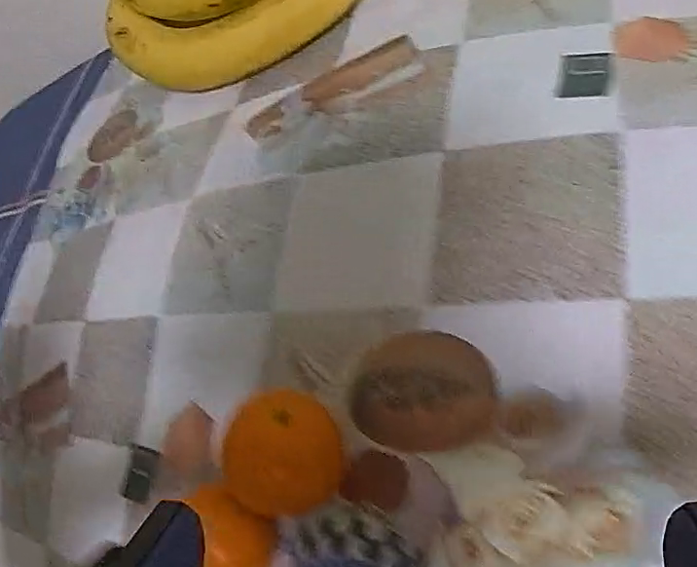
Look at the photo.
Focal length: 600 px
Operator: what depth is point (367, 140) at
Robot: About 245 millimetres.
Operator: distance from camera to point (14, 267)?
Robot: It's 394 millimetres away.
Operator: In terms of distance to the camera, which is greater: point (597, 462) or point (62, 168)?
Robot: That would be point (62, 168).
Operator: distance from camera to point (92, 164)?
Robot: Close to 379 millimetres.
Operator: Tell me the distance from the viewpoint to point (235, 518).
Robot: Close to 177 millimetres.
